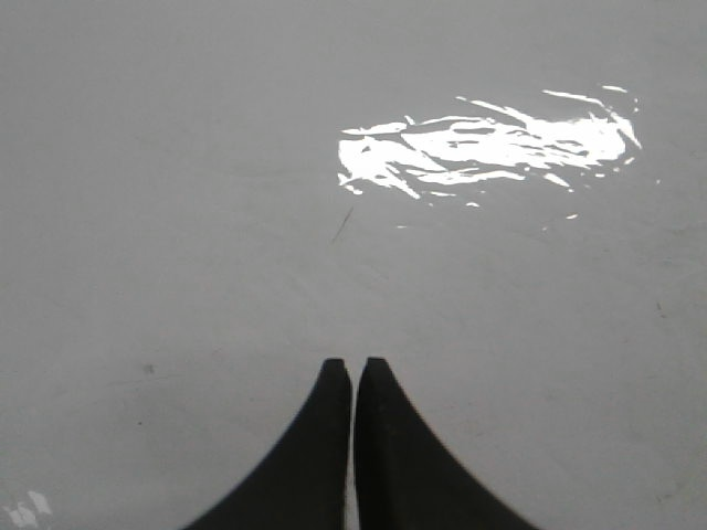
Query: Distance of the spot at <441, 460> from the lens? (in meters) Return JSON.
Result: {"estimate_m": 0.077}
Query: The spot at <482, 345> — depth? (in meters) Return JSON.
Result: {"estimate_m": 0.191}
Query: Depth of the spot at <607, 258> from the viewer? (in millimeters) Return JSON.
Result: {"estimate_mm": 201}
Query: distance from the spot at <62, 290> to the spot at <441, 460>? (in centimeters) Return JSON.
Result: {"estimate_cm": 17.1}
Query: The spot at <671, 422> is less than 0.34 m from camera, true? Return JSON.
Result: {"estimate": true}
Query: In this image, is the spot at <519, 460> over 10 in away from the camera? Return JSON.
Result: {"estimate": false}
